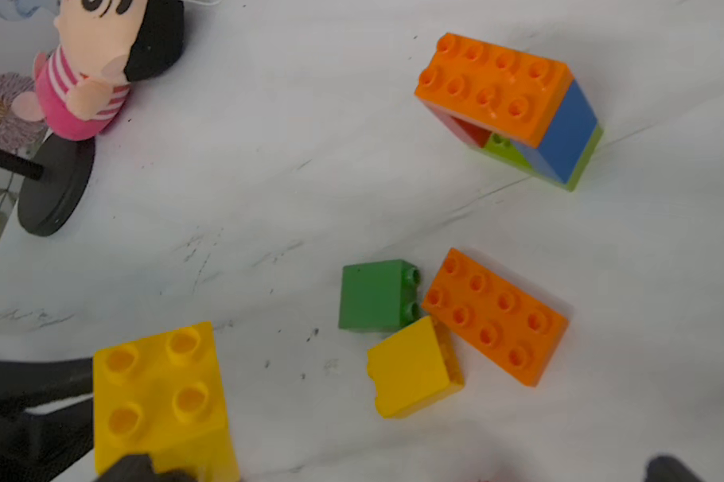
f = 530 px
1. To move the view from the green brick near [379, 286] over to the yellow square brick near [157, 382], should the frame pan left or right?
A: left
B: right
A
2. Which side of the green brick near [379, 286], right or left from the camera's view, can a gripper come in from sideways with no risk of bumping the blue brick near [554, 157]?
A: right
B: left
B
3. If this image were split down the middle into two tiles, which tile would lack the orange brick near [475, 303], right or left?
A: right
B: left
B
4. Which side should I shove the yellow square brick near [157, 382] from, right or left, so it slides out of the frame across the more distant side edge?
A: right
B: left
B
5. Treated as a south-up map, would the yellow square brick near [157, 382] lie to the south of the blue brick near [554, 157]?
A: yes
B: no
B
